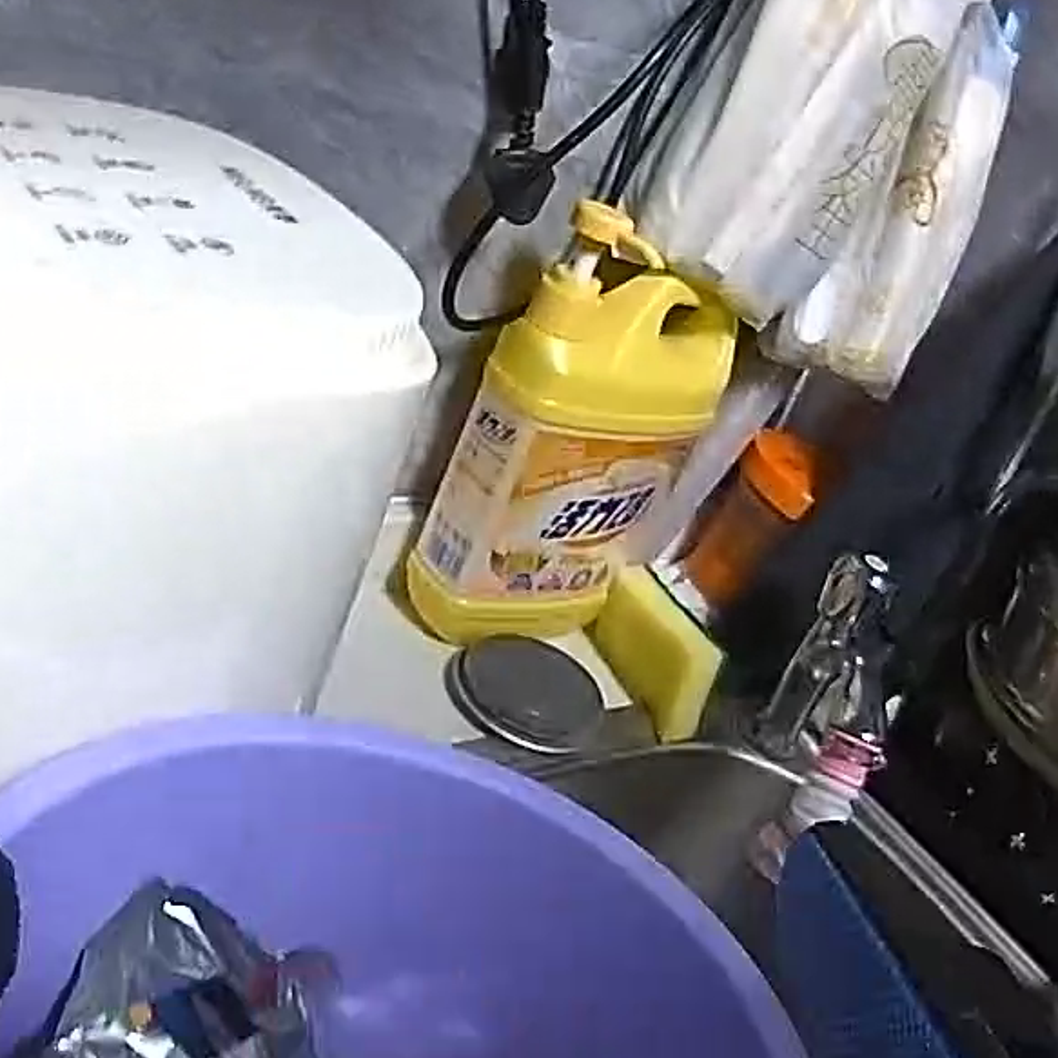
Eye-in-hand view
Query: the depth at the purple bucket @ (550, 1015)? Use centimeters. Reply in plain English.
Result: From the viewpoint of this photo, the purple bucket @ (550, 1015) is 27.6 centimeters away.
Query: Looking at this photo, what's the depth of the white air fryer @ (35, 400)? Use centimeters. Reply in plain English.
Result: Relative to the camera, the white air fryer @ (35, 400) sits at a depth of 20.4 centimeters.
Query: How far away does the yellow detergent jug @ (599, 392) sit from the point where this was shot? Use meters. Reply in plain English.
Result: Measured from the camera, the yellow detergent jug @ (599, 392) is 0.531 meters away.
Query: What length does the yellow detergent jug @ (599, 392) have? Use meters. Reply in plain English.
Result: From one end to the other, the yellow detergent jug @ (599, 392) is roughly 0.224 meters.
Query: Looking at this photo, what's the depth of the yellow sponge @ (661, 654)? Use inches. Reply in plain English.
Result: The distance between the lens and the yellow sponge @ (661, 654) is 23.5 inches.
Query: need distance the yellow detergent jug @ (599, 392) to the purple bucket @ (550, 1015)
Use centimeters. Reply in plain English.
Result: The direct distance between the yellow detergent jug @ (599, 392) and the purple bucket @ (550, 1015) works out to 32.9 centimeters.
